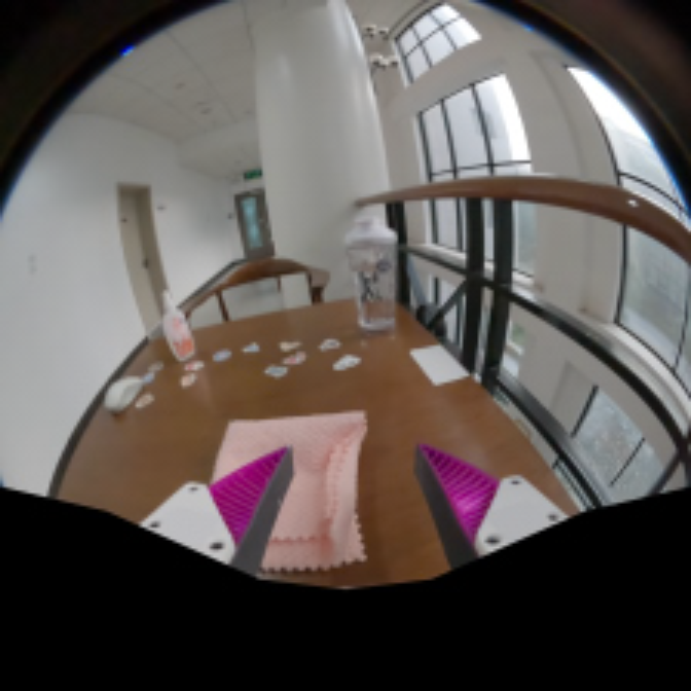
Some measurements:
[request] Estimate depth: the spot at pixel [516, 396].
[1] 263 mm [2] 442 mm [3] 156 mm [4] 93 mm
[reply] 2
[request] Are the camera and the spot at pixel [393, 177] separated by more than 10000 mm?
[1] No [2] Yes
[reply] 1
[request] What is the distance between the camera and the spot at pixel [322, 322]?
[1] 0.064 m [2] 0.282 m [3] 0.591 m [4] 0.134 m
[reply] 3
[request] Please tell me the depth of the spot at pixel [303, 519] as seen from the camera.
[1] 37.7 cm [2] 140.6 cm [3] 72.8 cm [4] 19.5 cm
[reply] 4
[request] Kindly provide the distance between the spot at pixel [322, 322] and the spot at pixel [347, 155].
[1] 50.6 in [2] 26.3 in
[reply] 1
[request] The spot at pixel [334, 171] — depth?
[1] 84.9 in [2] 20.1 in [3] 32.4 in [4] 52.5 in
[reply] 4
